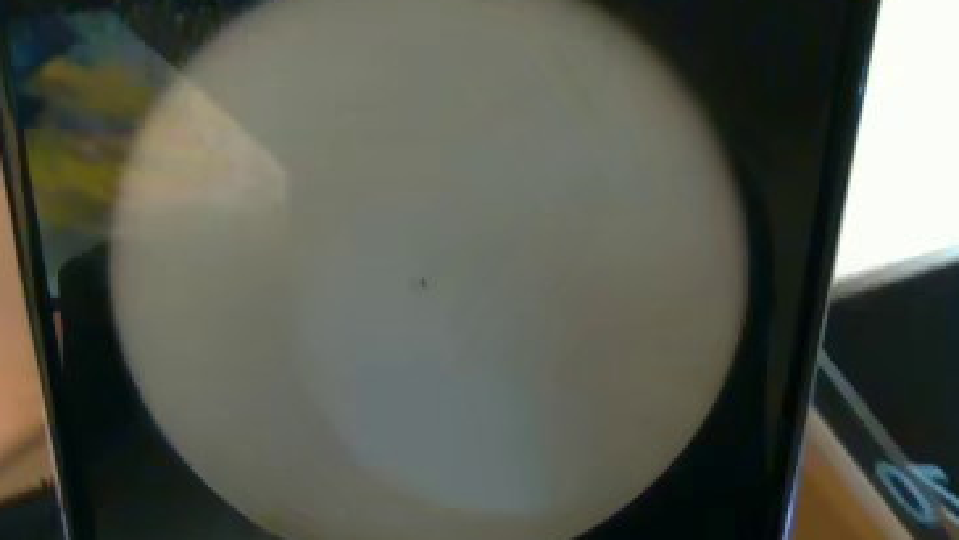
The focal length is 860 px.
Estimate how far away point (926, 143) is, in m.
0.570
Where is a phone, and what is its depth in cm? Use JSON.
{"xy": [425, 122], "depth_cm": 7.2}
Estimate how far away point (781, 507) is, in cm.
8.8
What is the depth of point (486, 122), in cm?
7.2
